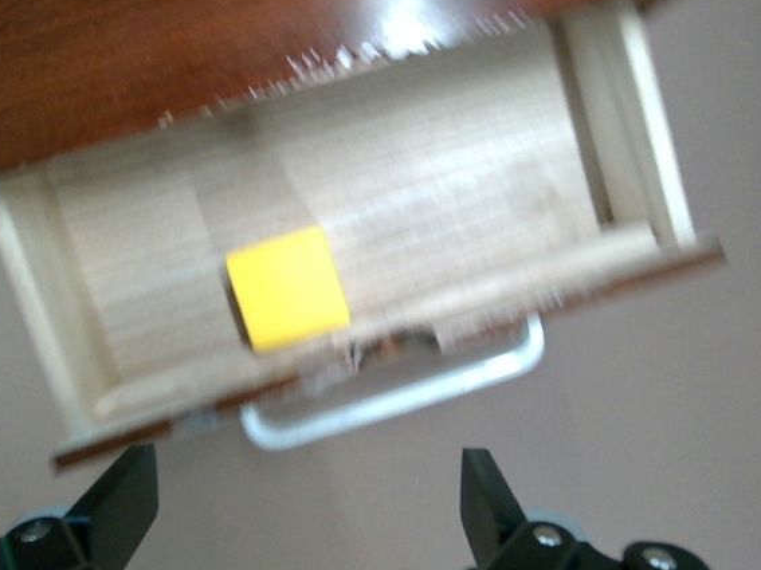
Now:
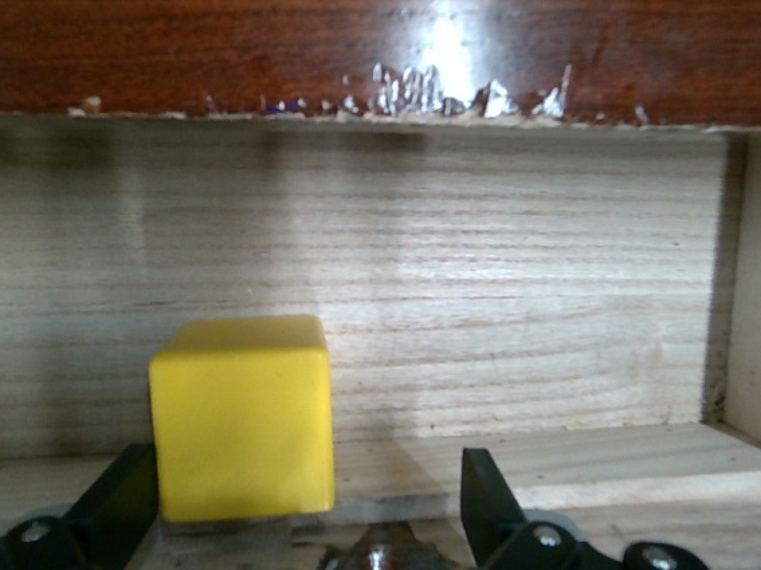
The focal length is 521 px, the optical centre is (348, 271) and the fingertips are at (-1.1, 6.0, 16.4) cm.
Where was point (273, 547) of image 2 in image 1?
[323, 350]
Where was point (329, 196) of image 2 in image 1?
[304, 152]
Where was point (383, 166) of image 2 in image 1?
[329, 123]
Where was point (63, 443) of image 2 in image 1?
[187, 348]
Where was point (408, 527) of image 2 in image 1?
[406, 325]
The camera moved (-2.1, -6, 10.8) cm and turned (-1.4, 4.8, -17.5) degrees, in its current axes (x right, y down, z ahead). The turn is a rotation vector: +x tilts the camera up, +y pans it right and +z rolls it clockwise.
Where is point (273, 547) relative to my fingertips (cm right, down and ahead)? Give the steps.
Match in image 1: (323, 350)
Lens distortion: small
Without the rotation = (323, 350) rotated by (1.4, -4.8, 17.5) degrees = (259, 320)
Shift in y = 320 - 547 = -227 px
Pixels from centre = 320 - 271 = 49 px
Depth = (focal length * move down - pixels from centre * move ahead) / shift = (521 * (-6) - 49 * 10.8) / (-227) = (-3126 - 529.2) / (-227) = -3655.2 / (-227) = 16.1 cm
Right of the camera = (x - centre x) * depth / focal length = (273 - 348) * 16.1 / 521 = -2.3 cm
Down from the camera = (y - centre y) * depth / focal length = (547 - 271) * 16.1 / 521 = 8.5 cm
From the fingertips = (right, down, depth) - fingertips = (-2.3, 8.5, 16.1) - (-1.1, 6.0, 16.4) = (-1.2, 2.5, -0.3) cm
Between the fingers? no
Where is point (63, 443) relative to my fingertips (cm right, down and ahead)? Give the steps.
Match in image 1: (187, 348)
Lens distortion: small
Without the rotation = (187, 348) rotated by (1.4, -4.8, 17.5) degrees = (124, 277)
Shift in y = 277 - 443 = -166 px
Pixels from centre = 277 - 271 = 6 px
Depth = (focal length * move down - pixels from centre * move ahead) / shift = (521 * (-6) - 6 * 10.8) / (-166) = (-3126 - 64.8) / (-166) = -3190.8 / (-166) = 19.2 cm
Right of the camera = (x - centre x) * depth / focal length = (63 - 348) * 19.2 / 521 = -10.5 cm
Down from the camera = (y - centre y) * depth / focal length = (443 - 271) * 19.2 / 521 = 6.3 cm
From the fingertips = (right, down, depth) - fingertips = (-10.5, 6.3, 19.2) - (-1.1, 6.0, 16.4) = (-9.4, 0.3, 2.8) cm
Between the fingers? no
